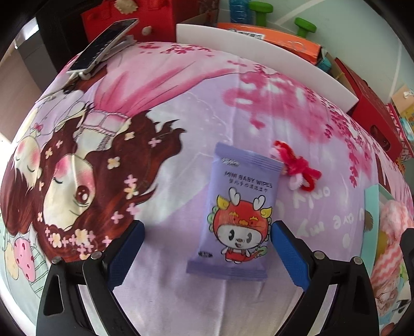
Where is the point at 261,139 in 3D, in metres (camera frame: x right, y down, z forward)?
(0.056, -0.029, 0.154)

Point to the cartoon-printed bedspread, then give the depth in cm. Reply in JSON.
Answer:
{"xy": [180, 108], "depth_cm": 15.9}

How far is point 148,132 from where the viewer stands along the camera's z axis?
0.470 ft

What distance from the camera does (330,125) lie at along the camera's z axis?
0.607 ft

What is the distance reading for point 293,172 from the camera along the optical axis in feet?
0.429

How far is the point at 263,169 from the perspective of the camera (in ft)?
0.394

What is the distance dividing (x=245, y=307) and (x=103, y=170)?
17.4 cm

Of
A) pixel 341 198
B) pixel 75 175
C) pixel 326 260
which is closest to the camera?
pixel 326 260

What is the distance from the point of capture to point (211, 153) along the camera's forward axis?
0.462ft

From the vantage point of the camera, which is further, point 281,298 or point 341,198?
point 341,198

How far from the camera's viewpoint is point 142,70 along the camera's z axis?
0.184 m

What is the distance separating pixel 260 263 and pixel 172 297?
0.239ft

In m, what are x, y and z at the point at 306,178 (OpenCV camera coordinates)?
(0.094, 0.009, 0.128)

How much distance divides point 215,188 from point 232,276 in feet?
0.226

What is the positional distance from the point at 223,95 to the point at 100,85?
173mm

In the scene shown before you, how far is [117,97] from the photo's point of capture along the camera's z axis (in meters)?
0.160

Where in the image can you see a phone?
(103,46)

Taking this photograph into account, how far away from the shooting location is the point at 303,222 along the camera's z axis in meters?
0.126

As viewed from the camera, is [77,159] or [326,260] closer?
[326,260]
